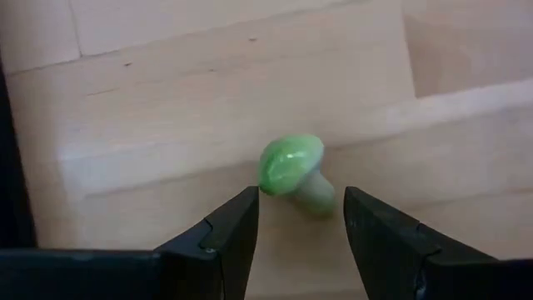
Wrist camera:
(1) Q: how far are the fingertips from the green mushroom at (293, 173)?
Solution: 1.1 centimeters
